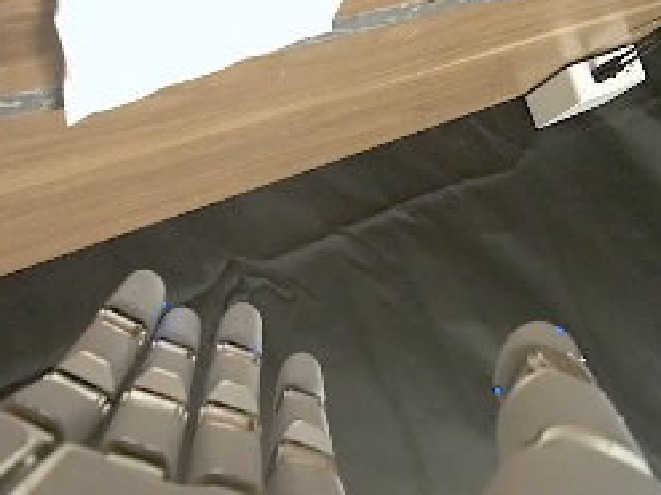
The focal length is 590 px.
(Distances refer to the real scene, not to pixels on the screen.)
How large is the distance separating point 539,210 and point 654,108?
280 millimetres

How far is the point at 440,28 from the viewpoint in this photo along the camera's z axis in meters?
0.433

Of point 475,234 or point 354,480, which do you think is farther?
point 475,234

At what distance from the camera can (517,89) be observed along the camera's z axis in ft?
2.449

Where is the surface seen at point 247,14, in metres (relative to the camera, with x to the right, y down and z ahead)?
(-0.038, -0.093, 0.281)

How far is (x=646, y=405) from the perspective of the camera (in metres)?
0.745

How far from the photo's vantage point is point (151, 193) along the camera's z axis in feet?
1.456

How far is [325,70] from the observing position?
1.299 feet

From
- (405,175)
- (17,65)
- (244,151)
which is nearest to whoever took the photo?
(17,65)

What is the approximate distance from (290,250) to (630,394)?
1.504 ft

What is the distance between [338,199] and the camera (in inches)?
24.85

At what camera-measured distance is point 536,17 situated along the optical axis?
1.698ft

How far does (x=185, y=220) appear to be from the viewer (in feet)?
1.792

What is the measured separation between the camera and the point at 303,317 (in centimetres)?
57.5

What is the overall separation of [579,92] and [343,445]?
0.487m

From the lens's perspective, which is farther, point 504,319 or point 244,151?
point 504,319

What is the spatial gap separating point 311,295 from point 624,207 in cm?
47.3

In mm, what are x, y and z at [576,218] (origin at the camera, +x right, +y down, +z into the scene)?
(301, -27, 783)

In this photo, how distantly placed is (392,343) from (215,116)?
0.318 meters

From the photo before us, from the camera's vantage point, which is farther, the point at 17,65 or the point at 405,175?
the point at 405,175

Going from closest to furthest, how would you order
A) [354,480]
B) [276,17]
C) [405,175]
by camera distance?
[276,17] → [354,480] → [405,175]

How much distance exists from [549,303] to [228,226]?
395mm

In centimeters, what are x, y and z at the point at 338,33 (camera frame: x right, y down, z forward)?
(0.2, -10.7, 35.7)
